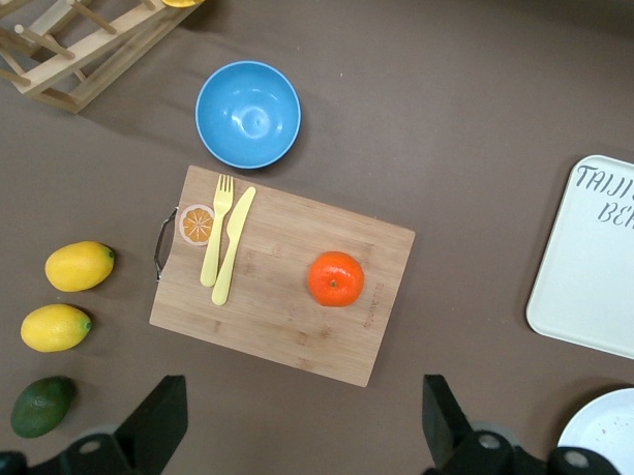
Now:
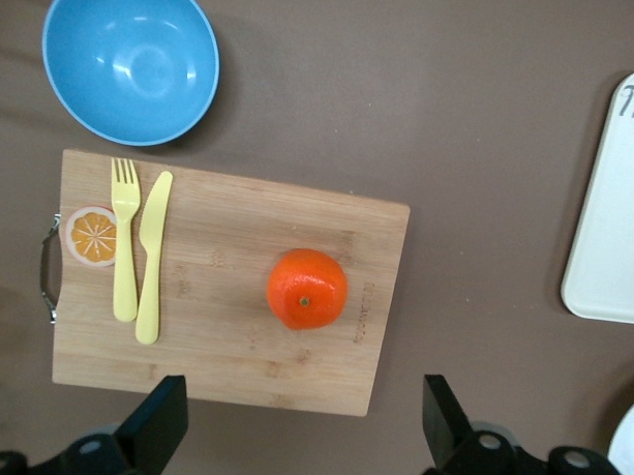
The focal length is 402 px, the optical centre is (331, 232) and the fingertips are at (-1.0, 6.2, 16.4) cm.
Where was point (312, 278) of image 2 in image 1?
[340, 269]
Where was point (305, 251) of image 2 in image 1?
[338, 252]
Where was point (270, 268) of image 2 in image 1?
[311, 262]
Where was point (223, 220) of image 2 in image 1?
[284, 225]
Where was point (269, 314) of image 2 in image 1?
[305, 295]
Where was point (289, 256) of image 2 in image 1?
[326, 253]
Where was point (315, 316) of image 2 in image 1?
[339, 296]
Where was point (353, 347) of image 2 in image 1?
[363, 330]
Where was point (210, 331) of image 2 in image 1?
[262, 303]
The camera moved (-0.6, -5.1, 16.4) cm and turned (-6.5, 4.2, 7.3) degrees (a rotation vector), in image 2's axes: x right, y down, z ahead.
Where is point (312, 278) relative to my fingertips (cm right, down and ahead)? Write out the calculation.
Same point in image 1: (340, 269)
Lens distortion: small
Without the rotation = (340, 269) rotated by (6.5, -4.2, -7.3) degrees = (312, 224)
Disparity in y = 224 - 278 = -54 px
Pixels from centre = 224 - 232 = -8 px
Depth = (focal length * move down - pixels from centre * move ahead) / disparity = (402 * (-5.1) - (-8) * 16.4) / (-54) = (-2050.2 - (-131.2)) / (-54) = -1919 / (-54) = 35.5 cm
Right of the camera = (x - centre x) * depth / focal length = (312 - 331) * 35.5 / 402 = -1.7 cm
Down from the camera = (y - centre y) * depth / focal length = (278 - 232) * 35.5 / 402 = 4.1 cm
Offset = (right, down, depth) - fingertips = (-1.7, 4.1, 35.5) - (-1.0, 6.2, 16.4) = (-0.7, -2.1, 19.1) cm
Would the fingertips close on that exact spot? no
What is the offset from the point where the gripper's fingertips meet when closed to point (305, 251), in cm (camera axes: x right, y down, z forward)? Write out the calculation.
Same point in image 1: (338, 252)
Lens distortion: small
Without the rotation = (338, 252) rotated by (6.5, -4.2, -7.3) degrees = (308, 207)
Disparity in y = 207 - 251 = -44 px
Pixels from centre = 207 - 232 = -25 px
Depth = (focal length * move down - pixels from centre * move ahead) / disparity = (402 * (-5.1) - (-25) * 16.4) / (-44) = (-2050.2 - (-410)) / (-44) = -1640.2 / (-44) = 37.3 cm
Right of the camera = (x - centre x) * depth / focal length = (305 - 331) * 37.3 / 402 = -2.4 cm
Down from the camera = (y - centre y) * depth / focal length = (251 - 232) * 37.3 / 402 = 1.8 cm
Offset = (right, down, depth) - fingertips = (-2.4, 1.8, 37.3) - (-1.0, 6.2, 16.4) = (-1.4, -4.4, 20.9) cm
Would the fingertips close on that exact spot? no
